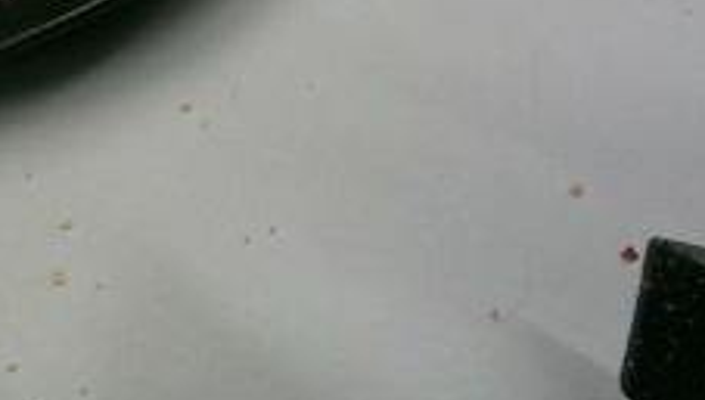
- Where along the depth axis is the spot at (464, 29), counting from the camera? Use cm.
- 16.4 centimetres from the camera.
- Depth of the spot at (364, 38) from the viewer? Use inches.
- Roughly 6.5 inches from the viewpoint.
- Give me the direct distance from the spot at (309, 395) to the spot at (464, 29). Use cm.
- They're about 9.4 centimetres apart.
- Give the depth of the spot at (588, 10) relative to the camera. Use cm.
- I'd estimate 16.4 centimetres.
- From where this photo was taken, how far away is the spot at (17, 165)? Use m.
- The depth is 0.146 metres.
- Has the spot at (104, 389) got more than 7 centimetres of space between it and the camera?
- Yes.
